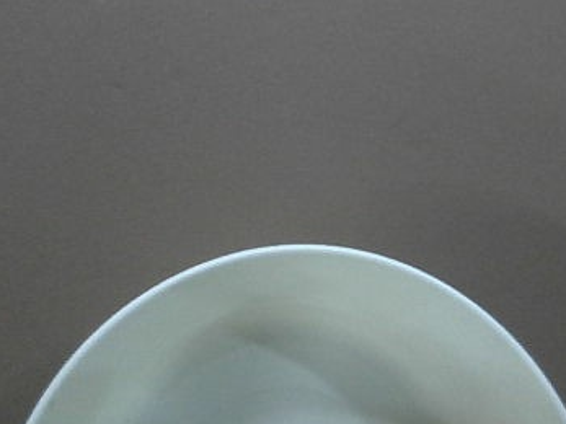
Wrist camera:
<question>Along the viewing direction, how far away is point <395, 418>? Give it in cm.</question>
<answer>20.0 centimetres</answer>
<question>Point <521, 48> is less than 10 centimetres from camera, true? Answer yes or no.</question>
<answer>No</answer>
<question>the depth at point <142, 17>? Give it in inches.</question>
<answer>8.3 inches</answer>
